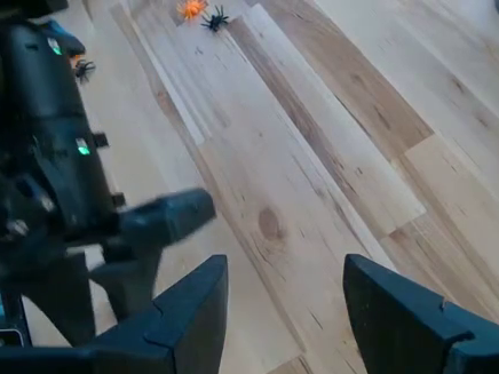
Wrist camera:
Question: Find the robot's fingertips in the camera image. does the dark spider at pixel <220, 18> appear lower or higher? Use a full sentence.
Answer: In the camera image, the dark spider at pixel <220, 18> appears higher than the robot's fingertips.

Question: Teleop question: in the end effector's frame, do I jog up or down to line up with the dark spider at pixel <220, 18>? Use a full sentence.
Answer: In the gripper's own frame, pointing straight at the dark spider at pixel <220, 18> requires the gripper to move up.

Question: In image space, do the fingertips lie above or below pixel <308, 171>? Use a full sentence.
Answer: In the camera image, the fingertips are below pixel <308, 171>.

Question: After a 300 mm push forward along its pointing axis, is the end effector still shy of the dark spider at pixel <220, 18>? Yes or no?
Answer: yes

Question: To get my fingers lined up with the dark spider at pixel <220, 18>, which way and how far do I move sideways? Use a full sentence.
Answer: Seen from the wrist camera, the dark spider at pixel <220, 18> is offset from the fingertips by 50 mm to the left.

